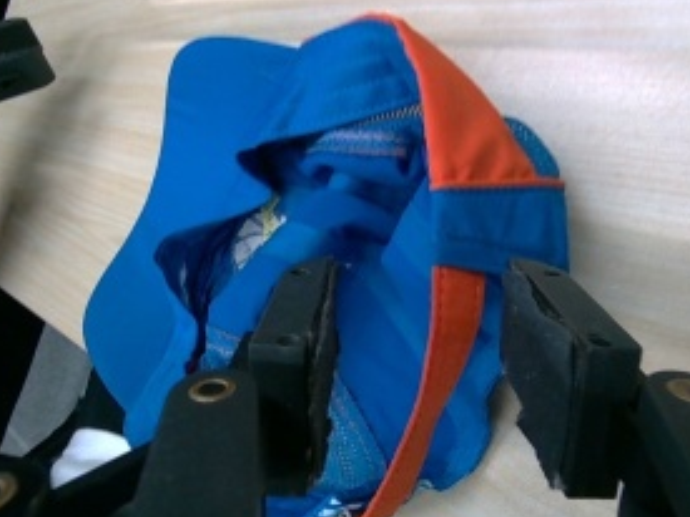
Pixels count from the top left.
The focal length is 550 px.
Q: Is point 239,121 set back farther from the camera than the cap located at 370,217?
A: Yes
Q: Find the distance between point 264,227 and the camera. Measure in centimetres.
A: 24.8 centimeters
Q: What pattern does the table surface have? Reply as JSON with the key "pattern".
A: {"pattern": "wood grain"}
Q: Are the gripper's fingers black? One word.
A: Yes
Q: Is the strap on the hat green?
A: No, it's orange and blue.
